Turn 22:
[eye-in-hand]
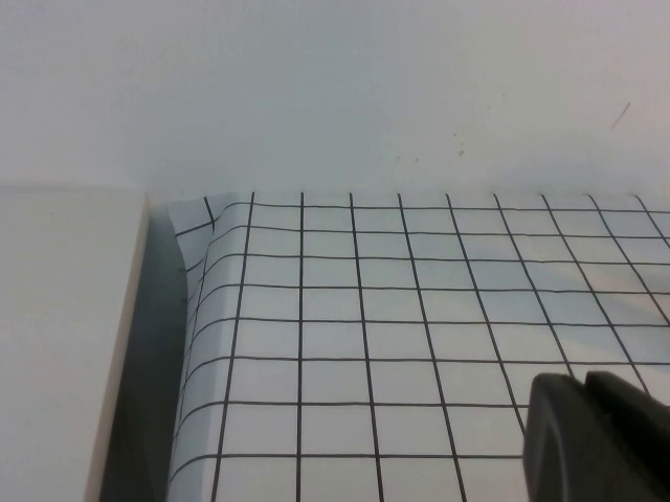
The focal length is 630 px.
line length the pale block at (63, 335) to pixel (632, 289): 48.0 cm.
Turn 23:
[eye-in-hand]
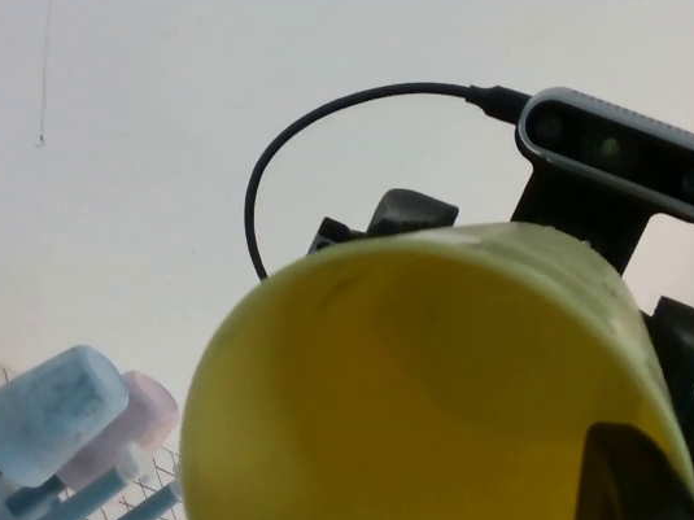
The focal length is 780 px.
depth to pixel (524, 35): 75.0 cm.
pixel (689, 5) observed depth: 78.2 cm.
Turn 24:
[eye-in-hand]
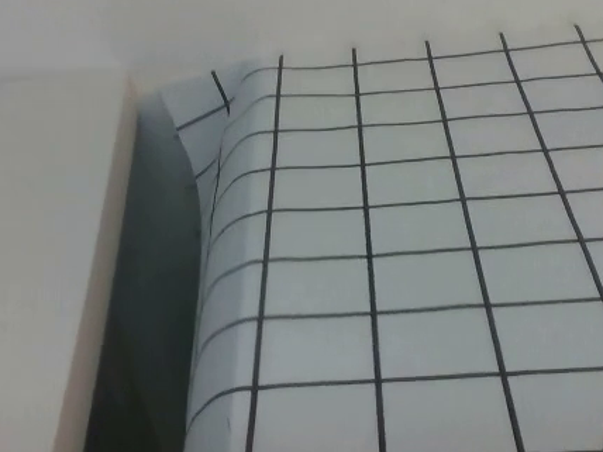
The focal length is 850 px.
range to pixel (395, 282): 39.7 cm.
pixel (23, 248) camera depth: 45.8 cm.
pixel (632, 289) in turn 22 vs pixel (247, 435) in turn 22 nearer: Pixel (247, 435) in turn 22.
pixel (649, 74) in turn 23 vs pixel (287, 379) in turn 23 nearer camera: Pixel (287, 379) in turn 23.
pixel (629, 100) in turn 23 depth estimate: 80.9 cm.
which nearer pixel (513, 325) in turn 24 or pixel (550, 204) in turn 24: Pixel (513, 325) in turn 24.
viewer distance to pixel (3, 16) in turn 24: 60.0 cm.
